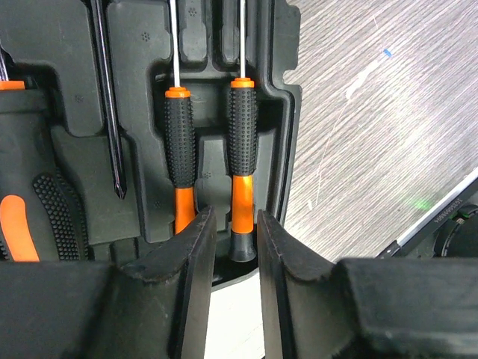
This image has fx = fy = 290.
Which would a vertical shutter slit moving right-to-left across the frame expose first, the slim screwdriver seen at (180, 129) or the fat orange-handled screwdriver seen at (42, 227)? the slim screwdriver
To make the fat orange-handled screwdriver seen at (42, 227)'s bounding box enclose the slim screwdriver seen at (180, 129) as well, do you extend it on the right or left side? right
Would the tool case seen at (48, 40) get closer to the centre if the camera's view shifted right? no
